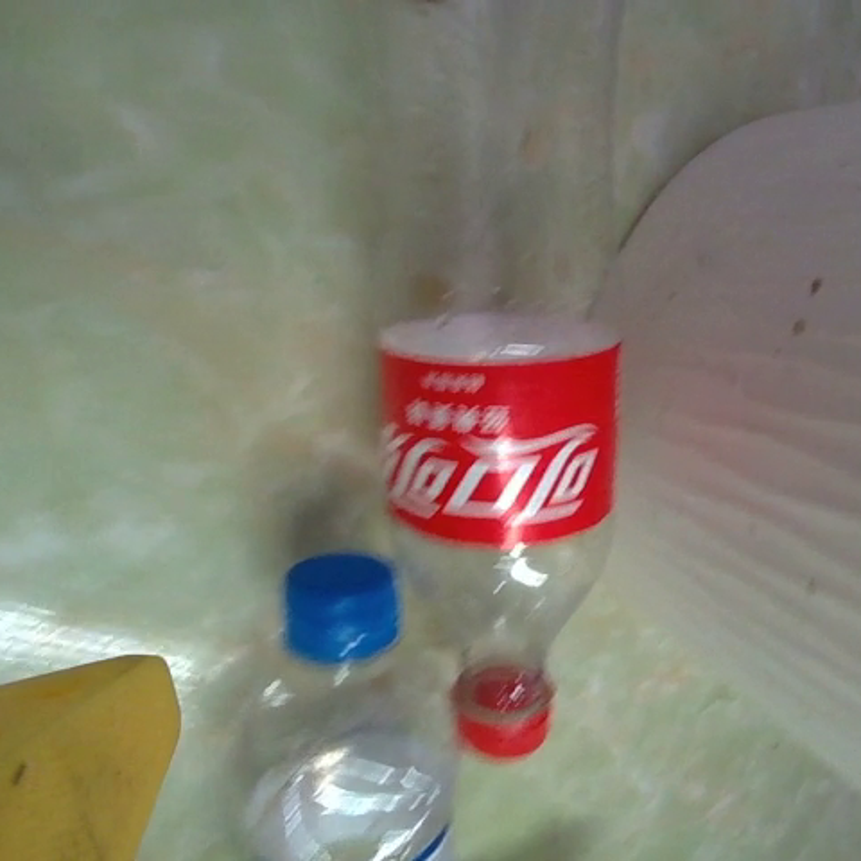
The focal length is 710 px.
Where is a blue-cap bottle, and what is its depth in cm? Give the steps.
Pixel: (341, 607)
Edges: (284, 609), (399, 609)
Size in the image = 399 − 284 = 115 px
Real size ≈ 2.8 cm
Depth = focal length × real size ÷ size in the image = 710 × 2.8 ÷ 115 = 17.3 cm
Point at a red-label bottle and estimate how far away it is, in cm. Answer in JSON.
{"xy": [501, 449], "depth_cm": 15.8}
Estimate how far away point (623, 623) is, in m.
0.292
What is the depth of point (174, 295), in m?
0.165
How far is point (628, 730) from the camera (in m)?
0.316
